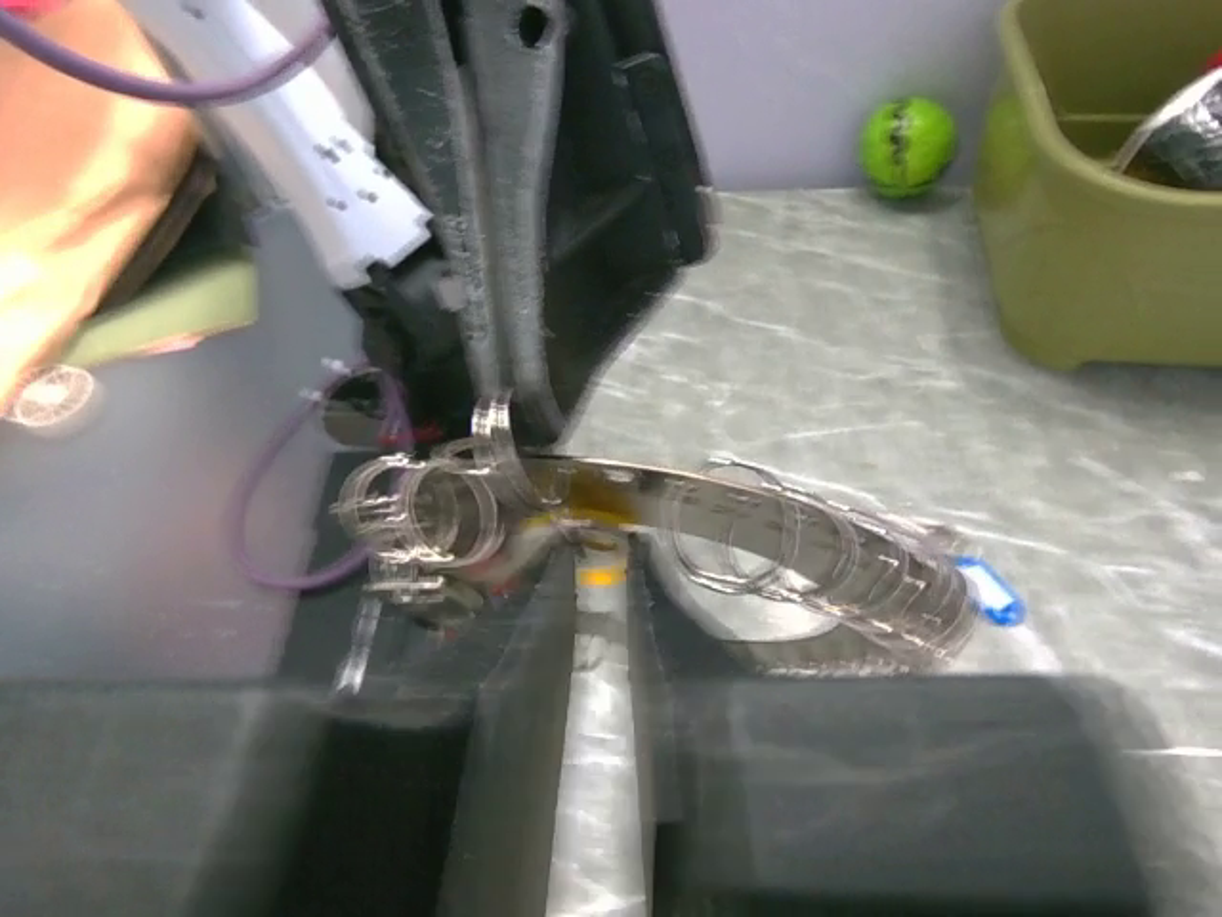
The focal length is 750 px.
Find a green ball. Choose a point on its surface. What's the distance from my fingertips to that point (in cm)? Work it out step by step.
Where the fingertips would meet: at (598, 547), depth ≈ 14.9 cm
Green ball: at (909, 138), depth ≈ 62.9 cm
Ahead = object depth - fingertip depth = 62.9 - 14.9 = 48.0 cm
Right of the fingertips ≈ 24.6 cm
Down from the fingertips ≈ -28.5 cm
Total distance = √(ahead² + right² + down²) = √(48.0² + 24.6² + (-28.5)²) = 61.0 cm
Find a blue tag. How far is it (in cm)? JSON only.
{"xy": [999, 602], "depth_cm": 45.1}
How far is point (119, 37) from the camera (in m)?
0.747
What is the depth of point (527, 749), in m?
0.083
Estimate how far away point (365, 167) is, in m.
0.430
